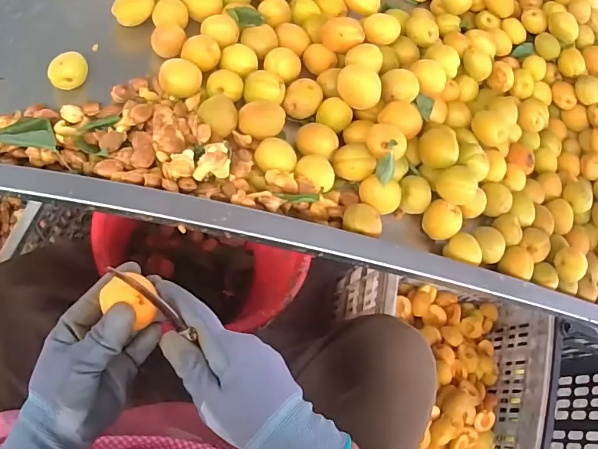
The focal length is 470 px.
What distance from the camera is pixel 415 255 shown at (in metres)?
0.480

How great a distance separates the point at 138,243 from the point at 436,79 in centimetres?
53.1

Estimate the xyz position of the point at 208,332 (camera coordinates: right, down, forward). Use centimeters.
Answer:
(-6.2, 7.4, 31.6)

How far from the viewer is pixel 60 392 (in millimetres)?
280

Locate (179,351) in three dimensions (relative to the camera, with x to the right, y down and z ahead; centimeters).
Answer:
(-8.2, 8.7, 30.8)

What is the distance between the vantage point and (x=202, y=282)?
75.8 centimetres

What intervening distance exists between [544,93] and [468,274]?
37.0cm

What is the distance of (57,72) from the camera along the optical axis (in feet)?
1.429

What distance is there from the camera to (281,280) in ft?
2.174

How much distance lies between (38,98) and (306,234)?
331 mm

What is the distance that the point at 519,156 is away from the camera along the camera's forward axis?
0.609 metres

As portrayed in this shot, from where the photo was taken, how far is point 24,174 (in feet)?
1.230

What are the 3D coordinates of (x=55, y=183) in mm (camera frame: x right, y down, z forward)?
(-213, -43, 381)

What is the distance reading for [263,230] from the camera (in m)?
0.433

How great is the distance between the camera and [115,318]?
306mm
